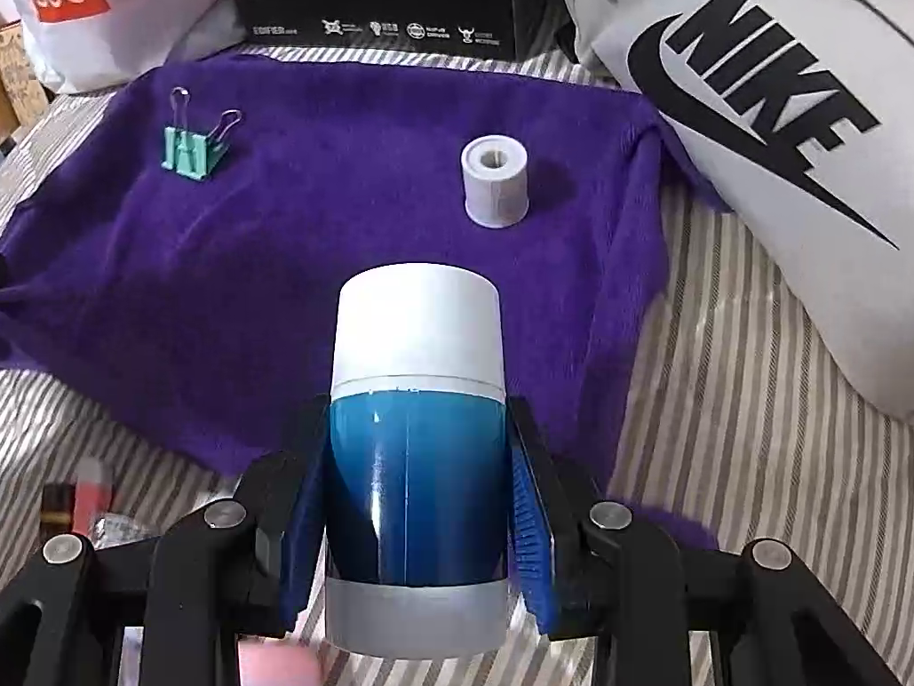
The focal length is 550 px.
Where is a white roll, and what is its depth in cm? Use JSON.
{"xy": [493, 163], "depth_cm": 23.8}
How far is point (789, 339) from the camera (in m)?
0.19
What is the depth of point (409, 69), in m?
0.27
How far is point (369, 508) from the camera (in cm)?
8.7
